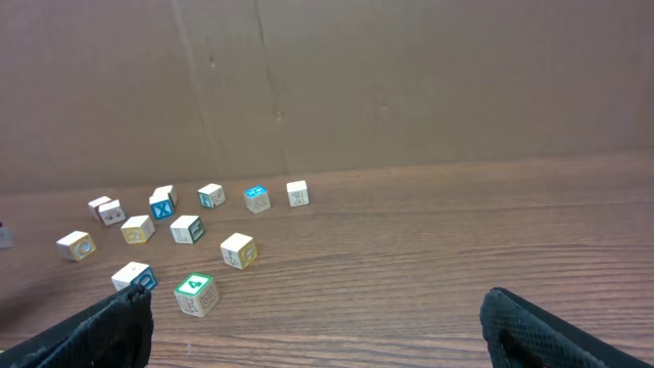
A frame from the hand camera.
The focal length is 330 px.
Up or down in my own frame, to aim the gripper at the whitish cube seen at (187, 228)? down
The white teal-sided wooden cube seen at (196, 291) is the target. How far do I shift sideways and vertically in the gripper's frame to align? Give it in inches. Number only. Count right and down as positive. -5.1, 6.6
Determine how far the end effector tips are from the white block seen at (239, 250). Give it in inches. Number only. 12.5
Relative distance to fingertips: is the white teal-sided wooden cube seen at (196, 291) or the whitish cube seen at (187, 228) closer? white teal-sided wooden cube
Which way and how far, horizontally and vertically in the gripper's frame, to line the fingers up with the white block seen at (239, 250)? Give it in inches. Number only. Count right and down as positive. -4.0, 6.5
